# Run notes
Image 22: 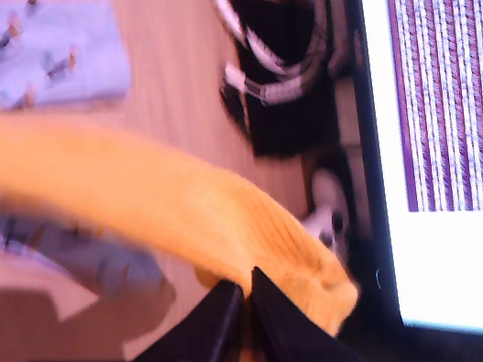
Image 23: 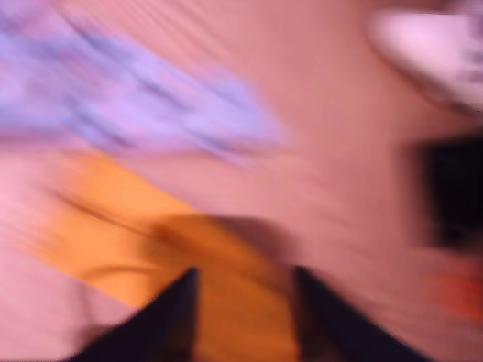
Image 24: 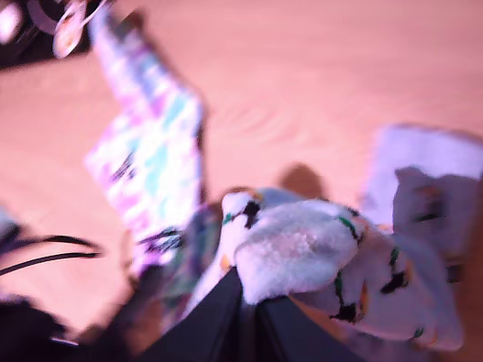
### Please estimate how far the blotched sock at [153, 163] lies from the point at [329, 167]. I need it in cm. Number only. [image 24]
18.2

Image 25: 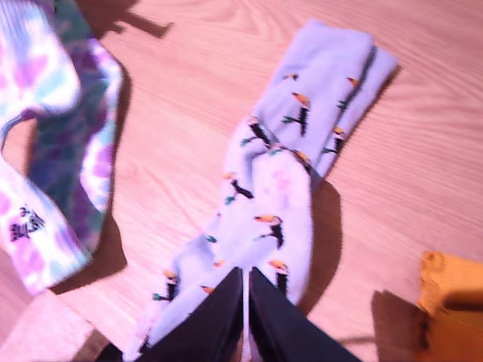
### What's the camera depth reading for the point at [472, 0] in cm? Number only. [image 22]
33.1

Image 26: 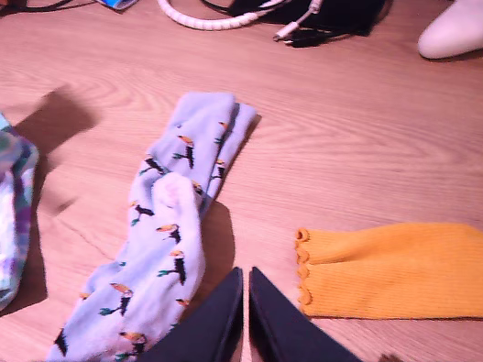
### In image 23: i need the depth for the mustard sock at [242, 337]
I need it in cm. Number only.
26.3

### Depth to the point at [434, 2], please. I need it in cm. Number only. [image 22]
34.8

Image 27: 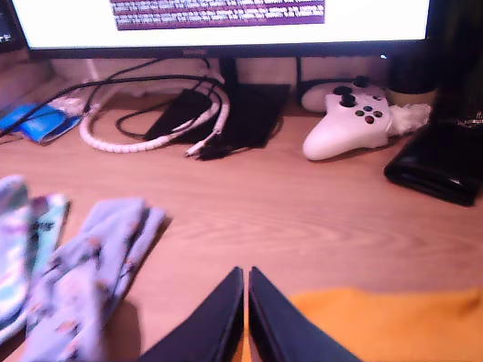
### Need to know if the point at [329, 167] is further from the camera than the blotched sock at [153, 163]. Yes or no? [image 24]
No

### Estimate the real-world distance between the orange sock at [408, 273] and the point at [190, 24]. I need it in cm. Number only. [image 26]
39.5

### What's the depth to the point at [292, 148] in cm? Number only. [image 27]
53.2

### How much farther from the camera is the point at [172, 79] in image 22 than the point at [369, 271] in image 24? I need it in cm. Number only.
23.4

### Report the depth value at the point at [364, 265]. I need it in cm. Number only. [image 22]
49.3

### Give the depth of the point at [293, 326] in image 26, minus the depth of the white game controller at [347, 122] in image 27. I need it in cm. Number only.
-39.1

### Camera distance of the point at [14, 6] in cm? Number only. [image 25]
31.8

